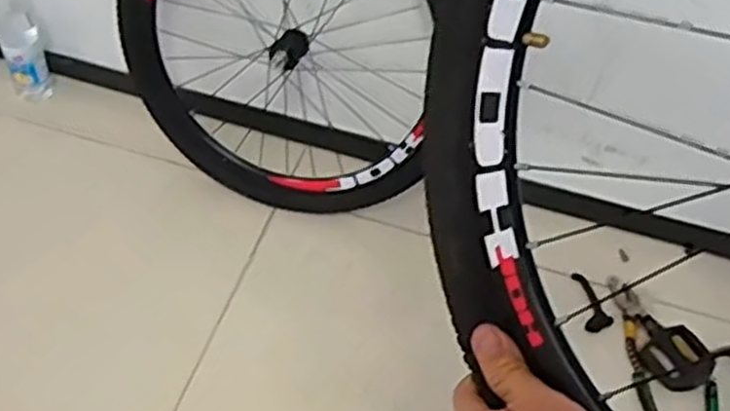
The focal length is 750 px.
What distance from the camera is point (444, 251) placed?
0.462m

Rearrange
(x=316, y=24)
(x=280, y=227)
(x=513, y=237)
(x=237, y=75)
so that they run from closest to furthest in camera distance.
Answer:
(x=513, y=237), (x=316, y=24), (x=280, y=227), (x=237, y=75)

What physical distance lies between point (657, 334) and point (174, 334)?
2.309ft

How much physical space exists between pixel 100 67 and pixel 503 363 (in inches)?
42.09

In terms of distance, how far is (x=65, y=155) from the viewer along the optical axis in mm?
1238

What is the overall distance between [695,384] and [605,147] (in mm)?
357

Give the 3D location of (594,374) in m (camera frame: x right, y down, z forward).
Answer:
(0.316, 0.234, 1.059)

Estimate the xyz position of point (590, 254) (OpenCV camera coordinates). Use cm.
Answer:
(35.2, 7.8, 120.7)

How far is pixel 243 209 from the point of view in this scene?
3.927ft

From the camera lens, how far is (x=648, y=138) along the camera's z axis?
1.143m

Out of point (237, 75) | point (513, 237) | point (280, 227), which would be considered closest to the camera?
point (513, 237)

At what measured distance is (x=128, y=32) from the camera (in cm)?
109.5

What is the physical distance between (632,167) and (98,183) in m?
0.846

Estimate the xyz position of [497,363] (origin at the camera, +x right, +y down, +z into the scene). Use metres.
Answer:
(0.077, 0.092, 0.441)

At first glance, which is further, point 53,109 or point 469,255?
point 53,109

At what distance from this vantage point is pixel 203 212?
1.204m

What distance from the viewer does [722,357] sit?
110.7cm

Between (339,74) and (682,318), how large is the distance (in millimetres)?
629

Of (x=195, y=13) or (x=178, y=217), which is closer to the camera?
(x=195, y=13)

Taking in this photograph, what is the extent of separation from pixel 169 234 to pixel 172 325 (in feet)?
0.518

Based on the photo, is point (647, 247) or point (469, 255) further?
point (647, 247)

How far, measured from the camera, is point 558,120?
1.152 m

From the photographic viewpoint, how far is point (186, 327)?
1.115 meters
